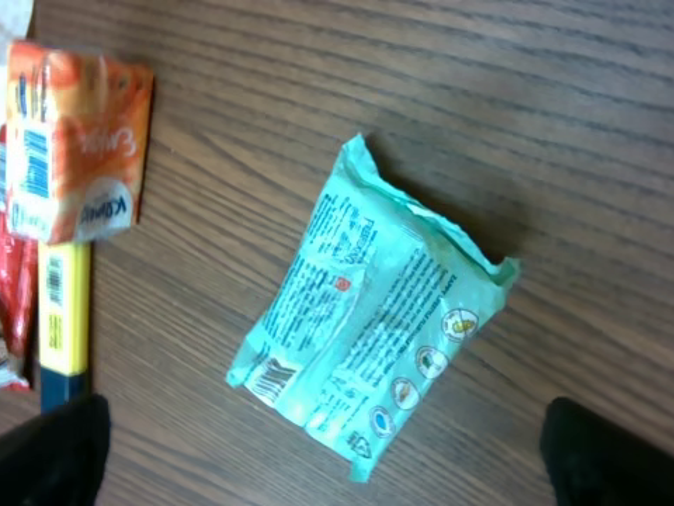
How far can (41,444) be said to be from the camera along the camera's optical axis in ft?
0.237

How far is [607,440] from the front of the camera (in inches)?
2.91

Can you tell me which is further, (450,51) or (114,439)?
(114,439)

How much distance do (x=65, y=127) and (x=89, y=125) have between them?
0.035 feet

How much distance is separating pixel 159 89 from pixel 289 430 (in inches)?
6.78

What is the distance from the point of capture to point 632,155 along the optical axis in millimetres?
156

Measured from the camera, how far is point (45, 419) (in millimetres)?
76

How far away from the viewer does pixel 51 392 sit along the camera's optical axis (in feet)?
0.814

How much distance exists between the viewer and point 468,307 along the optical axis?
15.2 centimetres

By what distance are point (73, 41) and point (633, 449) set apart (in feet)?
0.836

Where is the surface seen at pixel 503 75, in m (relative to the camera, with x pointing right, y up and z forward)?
(0.059, 0.063, 0.162)

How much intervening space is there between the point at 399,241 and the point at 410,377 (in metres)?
0.052

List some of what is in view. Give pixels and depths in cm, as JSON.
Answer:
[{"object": "teal packet", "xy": [367, 345], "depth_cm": 17.5}]

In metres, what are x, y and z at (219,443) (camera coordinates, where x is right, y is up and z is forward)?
(-0.062, -0.101, 0.239)

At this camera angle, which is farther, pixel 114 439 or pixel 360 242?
pixel 114 439

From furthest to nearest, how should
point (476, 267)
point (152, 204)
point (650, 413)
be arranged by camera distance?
point (152, 204)
point (650, 413)
point (476, 267)

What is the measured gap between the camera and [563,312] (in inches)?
6.87

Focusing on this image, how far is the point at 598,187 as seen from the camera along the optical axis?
161mm
